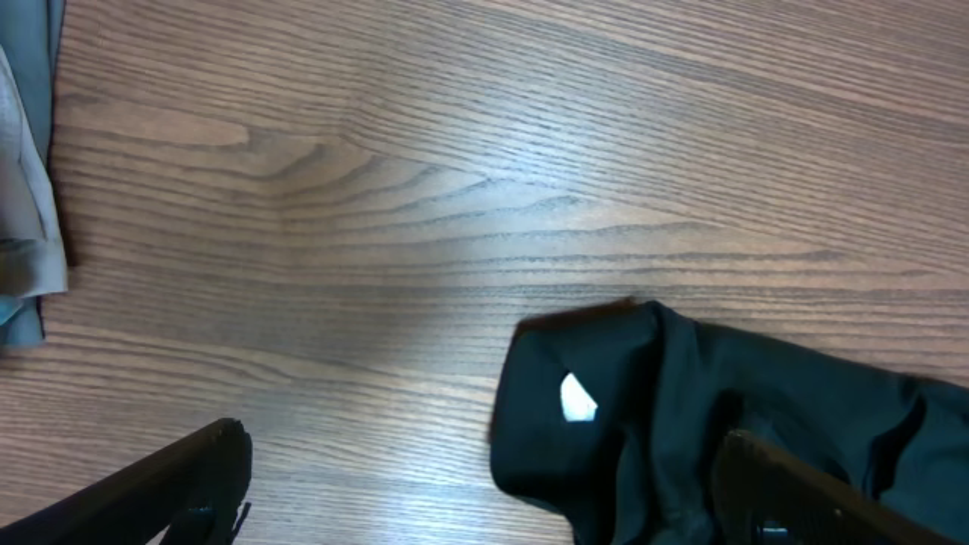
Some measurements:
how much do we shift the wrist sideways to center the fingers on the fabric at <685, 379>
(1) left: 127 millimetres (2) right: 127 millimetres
(2) right: 127 millimetres

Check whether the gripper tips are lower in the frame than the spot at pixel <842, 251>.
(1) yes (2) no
(1) yes

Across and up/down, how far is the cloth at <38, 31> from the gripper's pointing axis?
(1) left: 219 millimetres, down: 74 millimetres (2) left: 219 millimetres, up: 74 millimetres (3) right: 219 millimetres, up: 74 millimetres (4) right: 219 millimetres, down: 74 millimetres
(2) left: 219 millimetres, up: 74 millimetres

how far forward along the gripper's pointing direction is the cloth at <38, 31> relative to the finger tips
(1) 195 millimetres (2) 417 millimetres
(1) 195 millimetres

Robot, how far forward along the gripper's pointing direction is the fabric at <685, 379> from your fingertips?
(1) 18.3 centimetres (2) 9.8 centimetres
(1) 18.3 centimetres

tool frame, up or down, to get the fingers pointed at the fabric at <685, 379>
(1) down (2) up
(1) down

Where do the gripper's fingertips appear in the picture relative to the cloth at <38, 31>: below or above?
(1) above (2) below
(2) below

